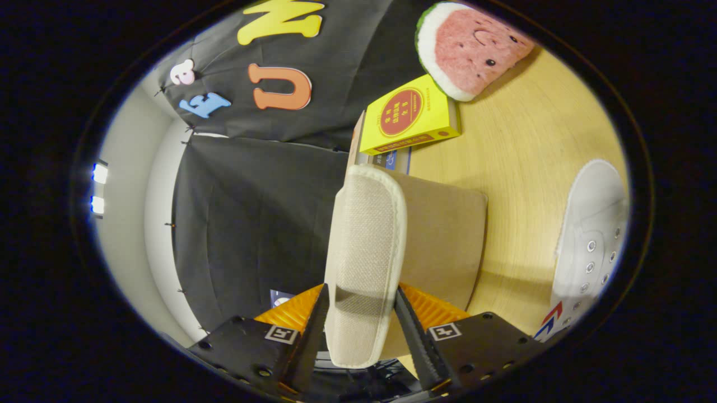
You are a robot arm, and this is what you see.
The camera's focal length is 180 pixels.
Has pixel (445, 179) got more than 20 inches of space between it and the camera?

Nope

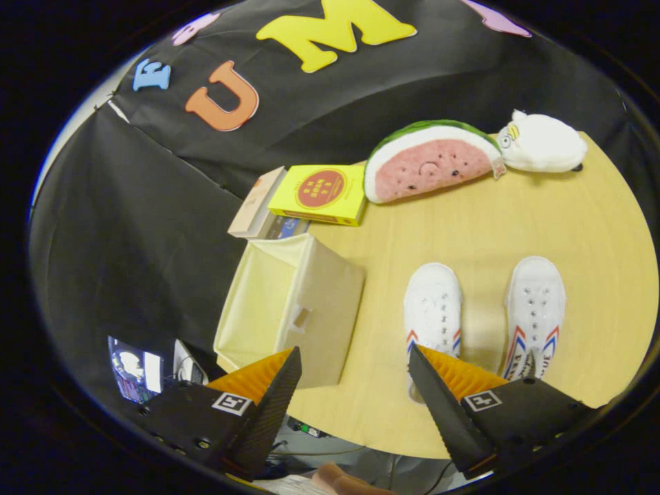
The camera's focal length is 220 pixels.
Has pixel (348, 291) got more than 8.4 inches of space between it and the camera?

Yep

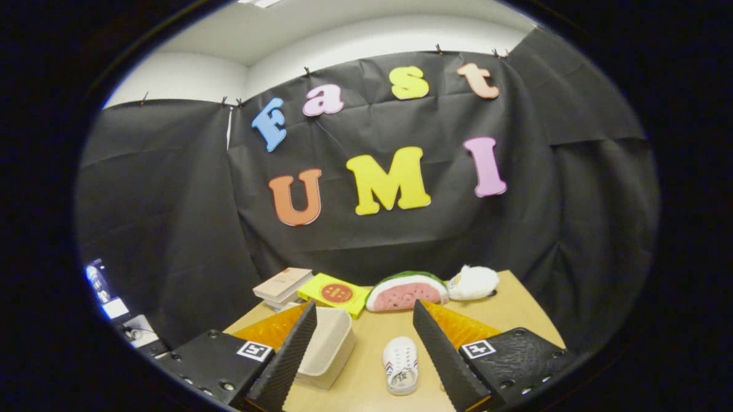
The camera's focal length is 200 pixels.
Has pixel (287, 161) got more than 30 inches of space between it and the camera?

Yep

